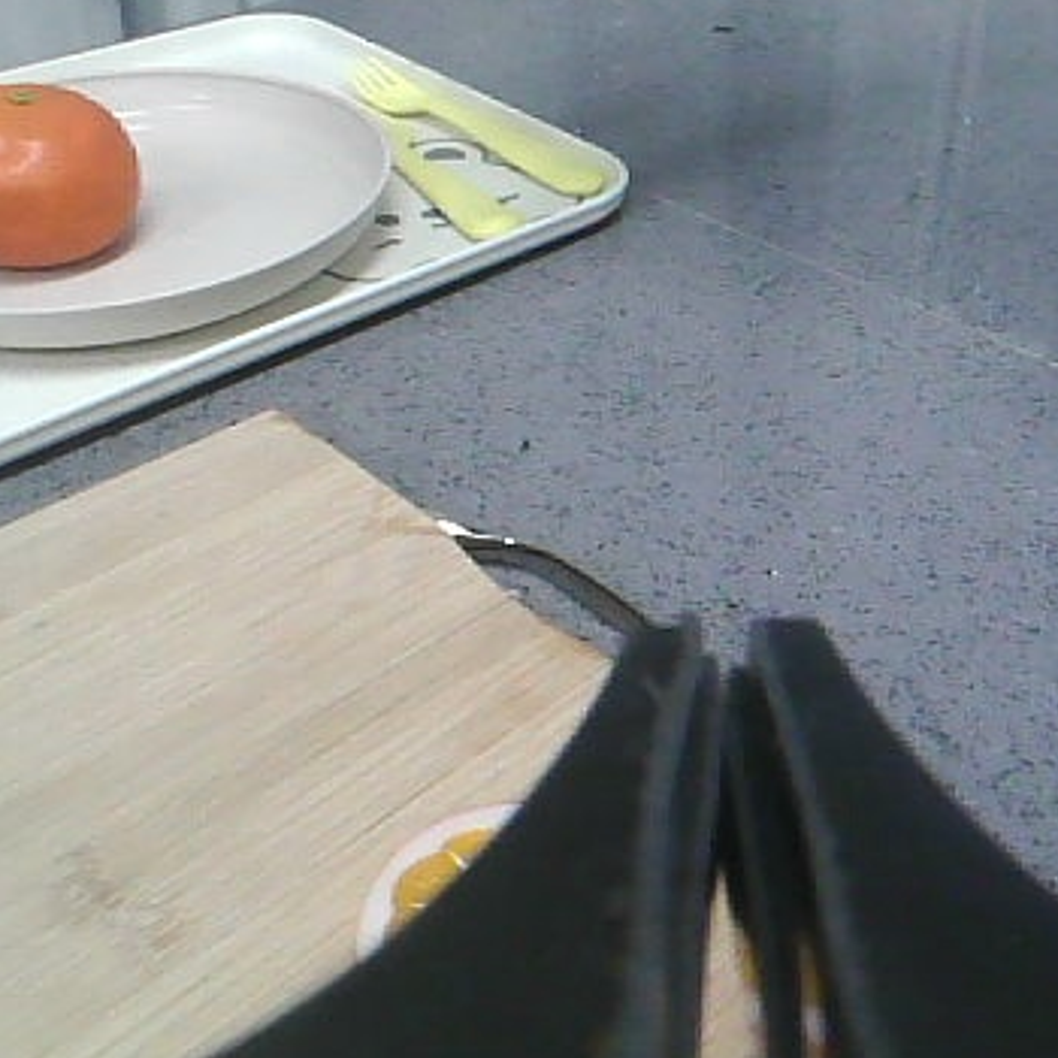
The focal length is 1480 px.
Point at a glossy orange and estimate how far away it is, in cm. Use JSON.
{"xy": [25, 170], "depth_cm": 48.6}
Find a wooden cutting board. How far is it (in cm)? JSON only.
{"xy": [92, 775], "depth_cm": 32.0}
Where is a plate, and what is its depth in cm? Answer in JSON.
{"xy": [267, 170], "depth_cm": 60.2}
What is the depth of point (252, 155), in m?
0.61
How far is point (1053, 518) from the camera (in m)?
0.43
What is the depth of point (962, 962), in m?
0.07
